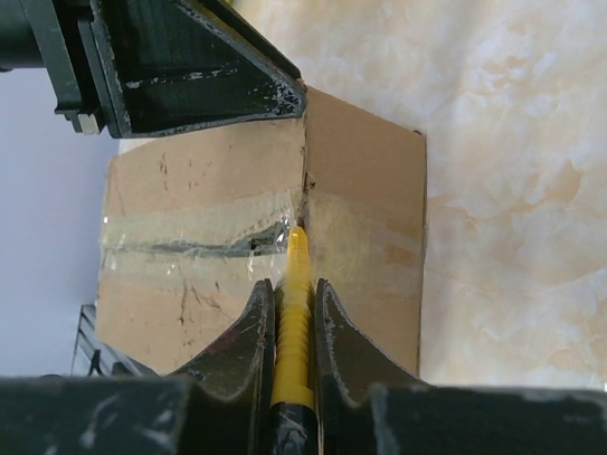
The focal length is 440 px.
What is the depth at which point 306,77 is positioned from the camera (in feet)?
1.219

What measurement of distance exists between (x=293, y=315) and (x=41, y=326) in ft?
2.598

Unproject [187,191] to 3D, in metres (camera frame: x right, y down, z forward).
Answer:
(-0.077, -0.024, 0.294)

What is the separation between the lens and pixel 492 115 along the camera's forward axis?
0.801ft

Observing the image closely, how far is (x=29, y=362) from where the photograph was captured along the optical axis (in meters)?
0.753

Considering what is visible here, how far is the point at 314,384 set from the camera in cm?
9.6

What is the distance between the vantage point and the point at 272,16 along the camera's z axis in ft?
1.380

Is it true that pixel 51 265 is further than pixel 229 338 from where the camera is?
Yes

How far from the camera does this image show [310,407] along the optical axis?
0.088 meters

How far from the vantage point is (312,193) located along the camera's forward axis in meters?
0.208

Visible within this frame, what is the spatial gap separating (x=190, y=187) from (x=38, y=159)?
1.801ft

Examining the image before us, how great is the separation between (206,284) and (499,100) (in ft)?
0.656

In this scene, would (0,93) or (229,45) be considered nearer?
(229,45)

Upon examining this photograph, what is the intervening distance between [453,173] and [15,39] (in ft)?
0.735

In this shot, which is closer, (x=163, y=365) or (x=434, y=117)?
(x=434, y=117)

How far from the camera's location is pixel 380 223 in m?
0.242

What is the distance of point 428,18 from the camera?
0.930 ft

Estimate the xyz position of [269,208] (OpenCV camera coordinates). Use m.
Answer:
(-0.017, -0.009, 0.220)

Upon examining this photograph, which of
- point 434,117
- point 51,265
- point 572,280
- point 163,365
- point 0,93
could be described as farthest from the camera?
point 51,265

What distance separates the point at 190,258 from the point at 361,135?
0.440 feet

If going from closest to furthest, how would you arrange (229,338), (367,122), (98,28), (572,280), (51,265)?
1. (229,338)
2. (98,28)
3. (572,280)
4. (367,122)
5. (51,265)

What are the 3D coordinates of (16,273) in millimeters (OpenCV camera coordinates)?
(-468, 75, 715)

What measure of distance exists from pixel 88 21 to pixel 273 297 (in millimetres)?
125
